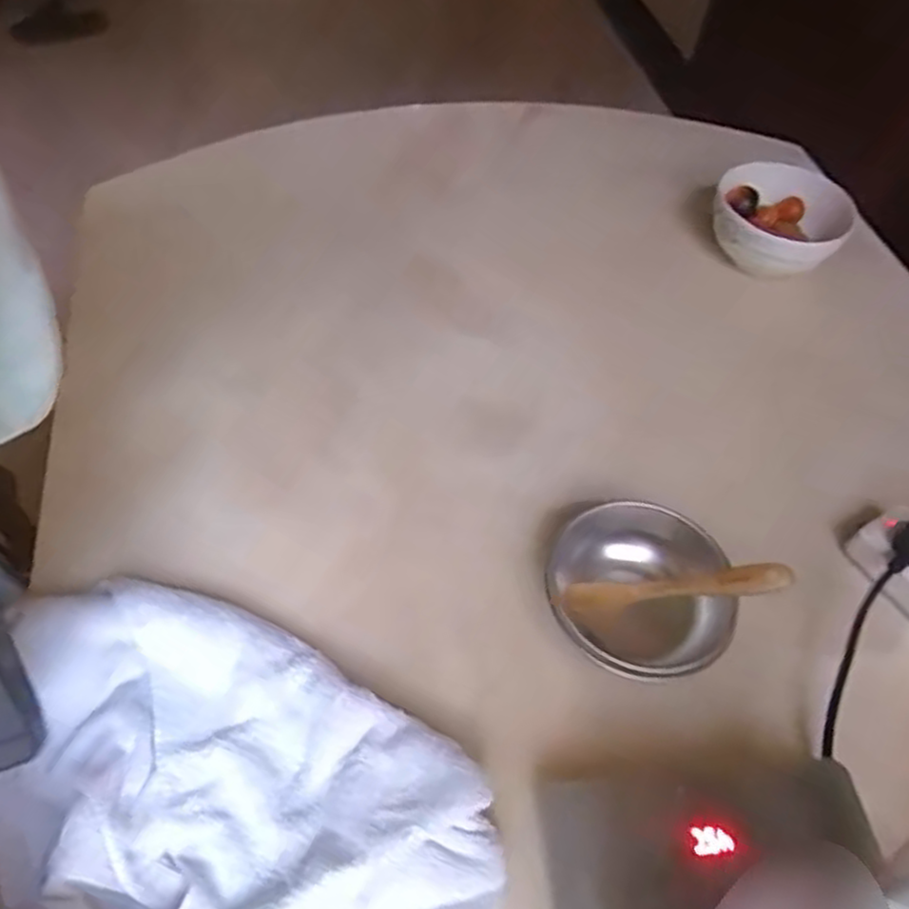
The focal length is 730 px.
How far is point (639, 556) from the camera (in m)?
0.46
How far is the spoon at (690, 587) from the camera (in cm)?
47.5
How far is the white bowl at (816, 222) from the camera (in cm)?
70.9
